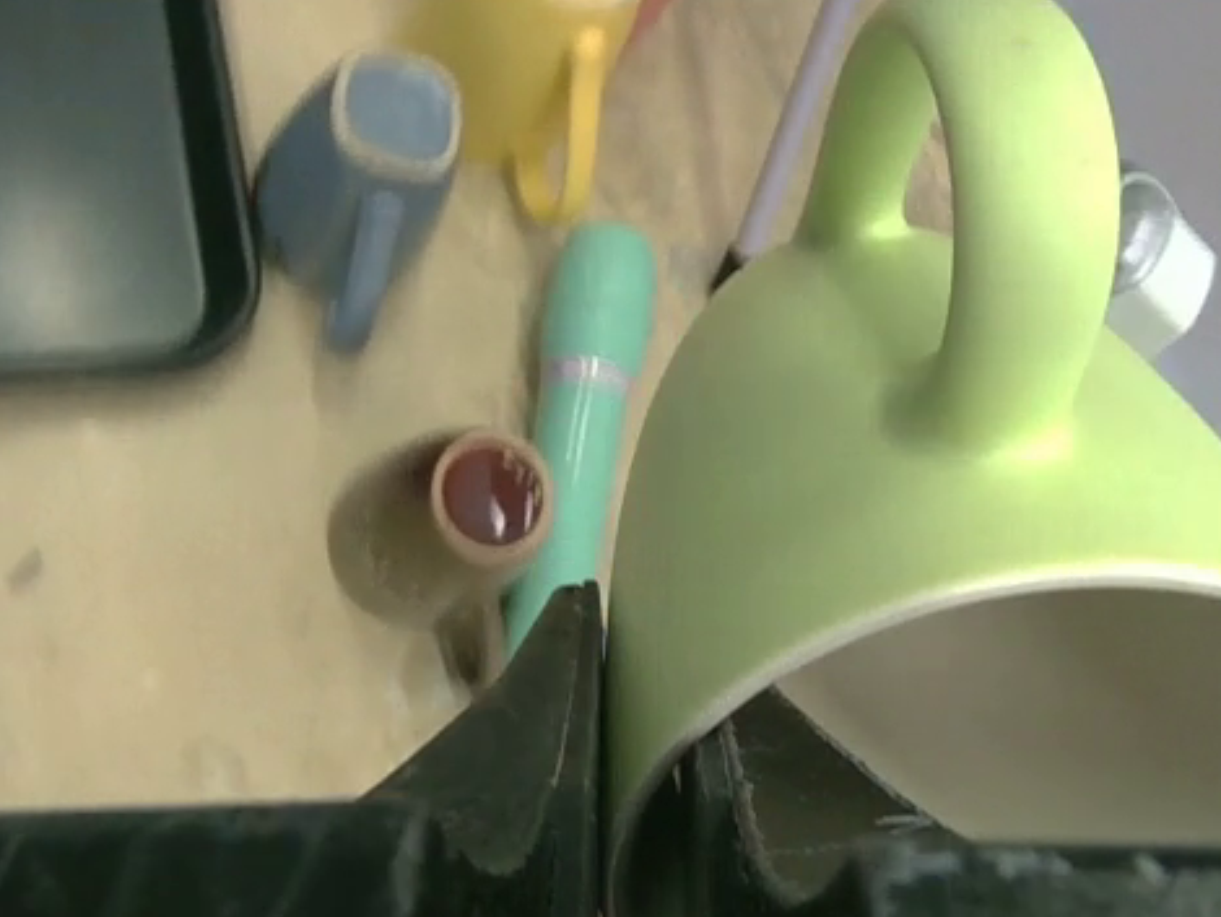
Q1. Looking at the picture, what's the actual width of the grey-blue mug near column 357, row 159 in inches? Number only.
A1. 2.3

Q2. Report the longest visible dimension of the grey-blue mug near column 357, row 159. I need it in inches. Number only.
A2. 3.6

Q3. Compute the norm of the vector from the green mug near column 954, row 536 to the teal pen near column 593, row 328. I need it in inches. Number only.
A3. 13.9

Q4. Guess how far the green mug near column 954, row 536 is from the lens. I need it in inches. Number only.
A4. 3.6

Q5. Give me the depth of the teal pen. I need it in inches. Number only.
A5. 17.2

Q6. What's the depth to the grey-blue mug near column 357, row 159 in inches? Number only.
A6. 14.0

